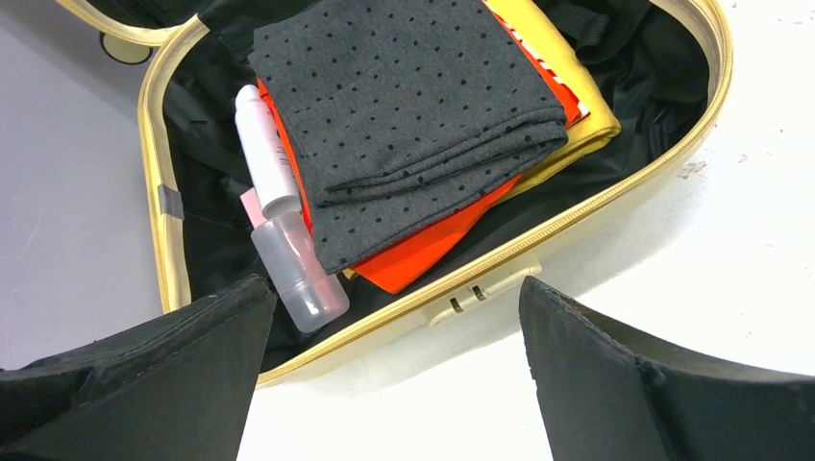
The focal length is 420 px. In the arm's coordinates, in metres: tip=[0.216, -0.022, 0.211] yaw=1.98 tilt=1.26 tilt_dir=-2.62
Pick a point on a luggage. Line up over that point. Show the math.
Luggage: pixel (660, 71)
Spot straight below the gripper: (489, 342)
Error right in the picture ≈ 0.144 m
Error up in the picture ≈ 0.175 m
Picture right, in the arm's axes = (cos(yaw), sin(yaw)) = (cos(1.98), sin(1.98)) = (-0.398, 0.917)
Picture up, in the arm's axes = (-sin(yaw), cos(yaw)) = (-0.917, -0.398)
Move = error right * picture right + error up * picture up = 0.144 * (-0.398, 0.917) + 0.175 * (-0.917, -0.398) = (-0.218, 0.062) m
Target = tip + move = (0.216, -0.022) + (-0.218, 0.062) = (-0.002, 0.040) m
Length of the move = sqrt((-0.218)^2 + 0.062^2) = 0.227 m
Lined up already (within 0.02 m)? 0.227 >= 0.02, so no
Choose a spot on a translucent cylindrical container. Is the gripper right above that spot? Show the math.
Translucent cylindrical container: pixel (312, 295)
Spot straight below the gripper: (489, 342)
Error right in the picture ≈ -0.135 m
Error up in the picture ≈ 0.037 m
Picture right, in the arm's axes = (cos(yaw), sin(yaw)) = (cos(1.98), sin(1.98)) = (-0.398, 0.917)
Picture up, in the arm's axes = (-sin(yaw), cos(yaw)) = (-0.917, -0.398)
Move = error right * picture right + error up * picture up = -0.135 * (-0.398, 0.917) + 0.037 * (-0.917, -0.398) = (0.020, -0.139) m
Target = tip + move = (0.216, -0.022) + (0.020, -0.139) = (0.236, -0.161) m
Length of the move = sqrt(0.020^2 + (-0.139)^2) = 0.140 m
Lined up (within 0.02 m)? 0.140 >= 0.02, so no
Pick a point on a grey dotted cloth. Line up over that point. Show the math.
Grey dotted cloth: pixel (420, 108)
Spot straight below the gripper: (489, 342)
Error right in the picture ≈ -0.027 m
Error up in the picture ≈ 0.166 m
Picture right, in the arm's axes = (cos(yaw), sin(yaw)) = (cos(1.98), sin(1.98)) = (-0.398, 0.917)
Picture up, in the arm's axes = (-sin(yaw), cos(yaw)) = (-0.917, -0.398)
Move = error right * picture right + error up * picture up = -0.027 * (-0.398, 0.917) + 0.166 * (-0.917, -0.398) = (-0.141, -0.091) m
Target = tip + move = (0.216, -0.022) + (-0.141, -0.091) = (0.075, -0.113) m
Length of the move = sqrt((-0.141)^2 + (-0.091)^2) = 0.168 m
Lined up already (within 0.02 m)? 0.168 >= 0.02, so no
